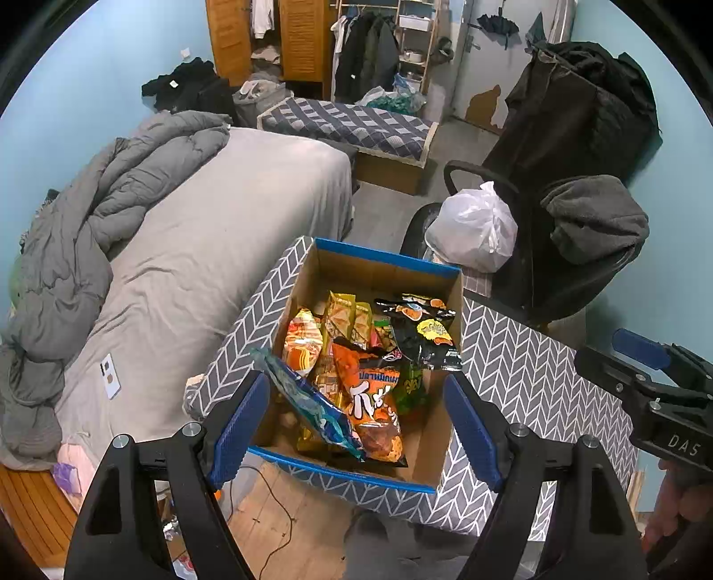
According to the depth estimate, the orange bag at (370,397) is 272 mm from the camera.
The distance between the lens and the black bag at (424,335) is 265 mm.
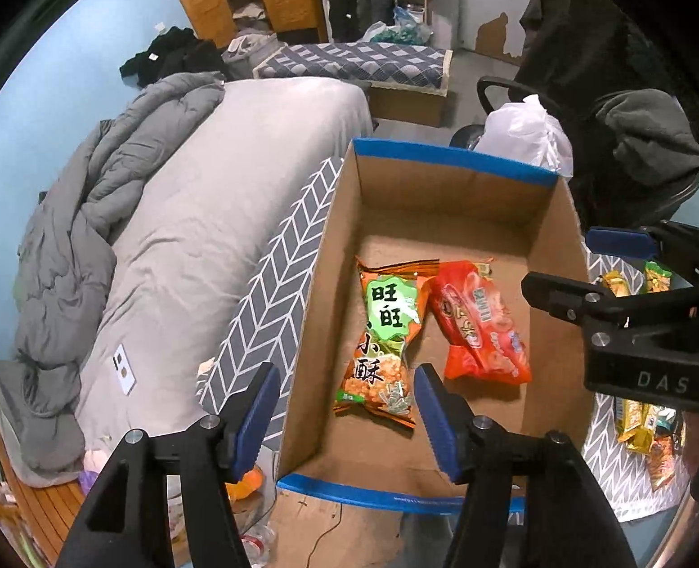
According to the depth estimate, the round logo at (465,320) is 235 mm from the camera.
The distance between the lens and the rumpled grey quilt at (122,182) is 727 mm.
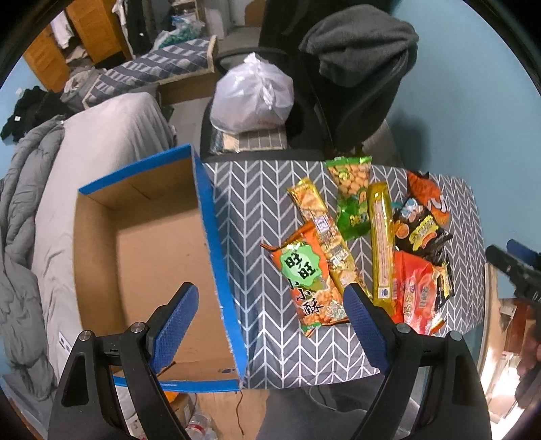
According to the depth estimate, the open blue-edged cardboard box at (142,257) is 308 mm from the camera.
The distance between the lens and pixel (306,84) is 672 mm.
